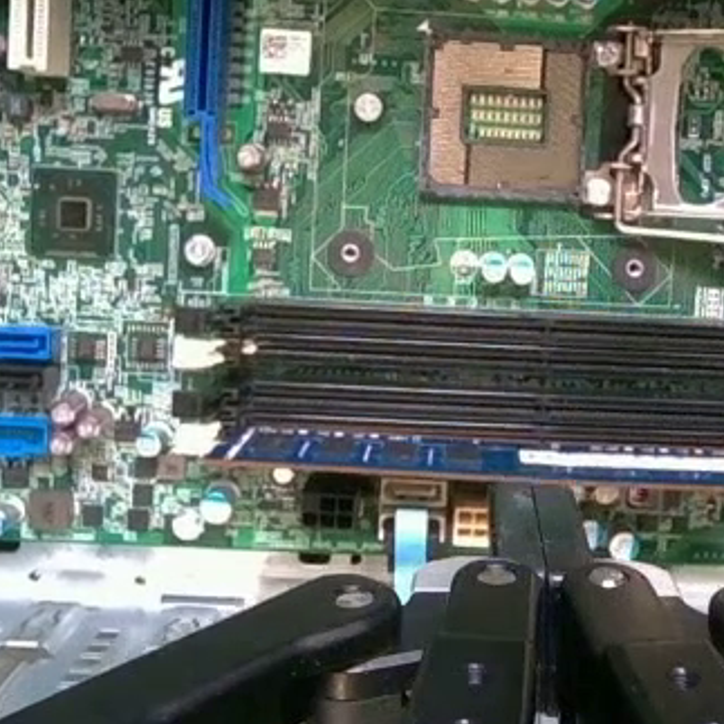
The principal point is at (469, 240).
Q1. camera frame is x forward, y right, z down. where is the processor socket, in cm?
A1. 23.1, 0.8, -3.1

